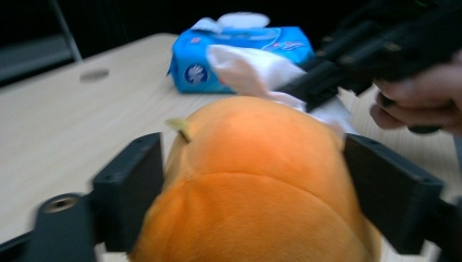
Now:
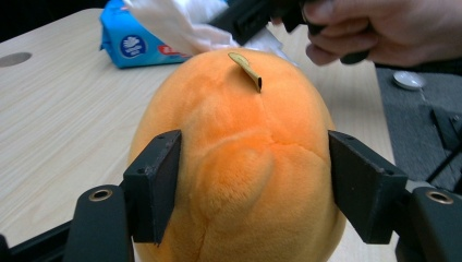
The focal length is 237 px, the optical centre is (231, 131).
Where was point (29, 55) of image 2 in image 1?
[108, 72]
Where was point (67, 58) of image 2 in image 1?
[137, 77]
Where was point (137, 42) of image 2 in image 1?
[201, 70]
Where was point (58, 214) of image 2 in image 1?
hidden
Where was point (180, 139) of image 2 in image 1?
on the gripper
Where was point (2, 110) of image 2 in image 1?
[81, 119]
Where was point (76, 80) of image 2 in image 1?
[142, 99]
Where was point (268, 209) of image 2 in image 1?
out of view
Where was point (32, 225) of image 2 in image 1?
hidden
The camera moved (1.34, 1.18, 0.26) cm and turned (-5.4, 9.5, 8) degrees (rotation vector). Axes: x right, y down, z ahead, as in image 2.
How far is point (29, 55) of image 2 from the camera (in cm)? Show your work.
Same point in image 1: (108, 72)
Lens distortion: small
Corrected for the turn = (108, 72) rotated by (5.4, -9.5, -8) degrees = (38, 63)
Shift in x = 38 − 29 = 9 px, too small to triangulate
Depth ≈ 37.2 cm
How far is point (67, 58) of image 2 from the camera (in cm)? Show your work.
Same point in image 1: (137, 77)
Lens distortion: small
Corrected for the turn = (137, 77) rotated by (5.4, -9.5, -8) degrees = (75, 65)
Shift in x = 75 − 67 = 8 px, too small to triangulate
Depth ≈ 35.8 cm
